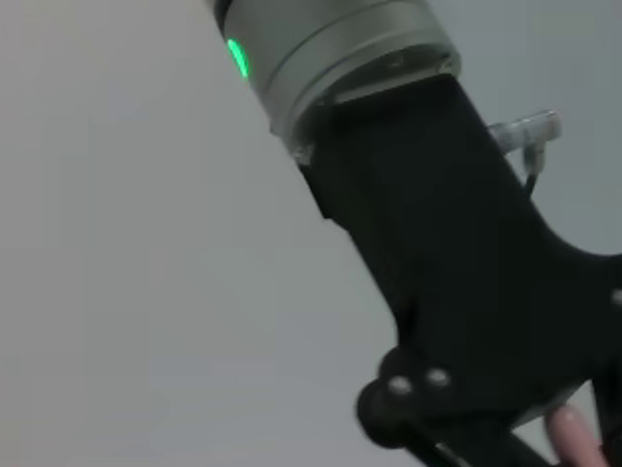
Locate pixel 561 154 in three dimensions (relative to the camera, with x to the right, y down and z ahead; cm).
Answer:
(17.7, -5.6, 83.8)

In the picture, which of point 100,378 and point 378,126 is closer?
point 378,126

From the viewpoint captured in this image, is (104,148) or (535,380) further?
(104,148)

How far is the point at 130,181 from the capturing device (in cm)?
86.5

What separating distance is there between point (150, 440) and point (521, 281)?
62.9cm

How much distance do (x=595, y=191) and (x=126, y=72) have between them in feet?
1.118

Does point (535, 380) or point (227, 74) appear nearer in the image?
point (535, 380)

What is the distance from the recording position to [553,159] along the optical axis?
2.778 feet

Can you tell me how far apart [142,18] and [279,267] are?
0.206 meters

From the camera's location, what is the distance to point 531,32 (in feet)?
2.811

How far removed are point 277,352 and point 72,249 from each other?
169 mm

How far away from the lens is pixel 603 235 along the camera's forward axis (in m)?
0.808

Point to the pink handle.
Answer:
[575,440]

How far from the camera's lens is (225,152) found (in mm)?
897

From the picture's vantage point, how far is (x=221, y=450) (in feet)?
2.881

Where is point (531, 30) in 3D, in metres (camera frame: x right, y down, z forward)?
(0.159, -0.147, 0.857)

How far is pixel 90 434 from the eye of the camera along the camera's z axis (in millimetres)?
839

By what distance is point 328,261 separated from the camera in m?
0.929
